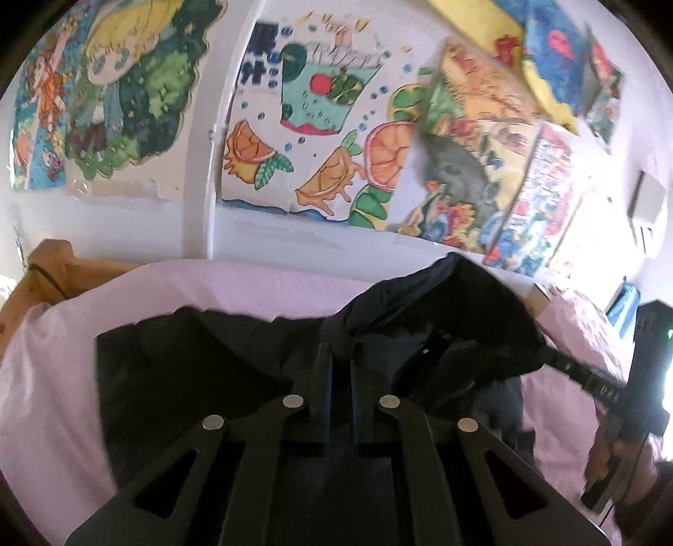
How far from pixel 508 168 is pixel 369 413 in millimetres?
509

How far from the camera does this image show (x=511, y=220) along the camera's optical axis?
0.45m

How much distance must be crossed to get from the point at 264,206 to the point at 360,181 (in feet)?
0.47

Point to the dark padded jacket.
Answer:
[202, 361]

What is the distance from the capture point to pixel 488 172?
1.234ft

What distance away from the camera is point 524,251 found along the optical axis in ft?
1.72

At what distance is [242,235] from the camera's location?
1.203 ft

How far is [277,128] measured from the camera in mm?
280

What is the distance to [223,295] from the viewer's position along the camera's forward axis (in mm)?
275

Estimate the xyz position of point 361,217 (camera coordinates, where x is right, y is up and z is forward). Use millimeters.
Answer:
(36, 101, 389)

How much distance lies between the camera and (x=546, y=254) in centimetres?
55.3

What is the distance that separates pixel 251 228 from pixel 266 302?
0.426ft

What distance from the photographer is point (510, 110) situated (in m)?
0.30

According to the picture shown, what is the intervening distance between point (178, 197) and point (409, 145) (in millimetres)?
346

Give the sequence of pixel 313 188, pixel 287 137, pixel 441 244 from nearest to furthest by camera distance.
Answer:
1. pixel 287 137
2. pixel 313 188
3. pixel 441 244

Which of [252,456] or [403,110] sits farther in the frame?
[403,110]

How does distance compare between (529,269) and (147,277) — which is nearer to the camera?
(147,277)

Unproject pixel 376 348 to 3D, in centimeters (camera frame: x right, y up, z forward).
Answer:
(1.8, -3.1, 11.8)
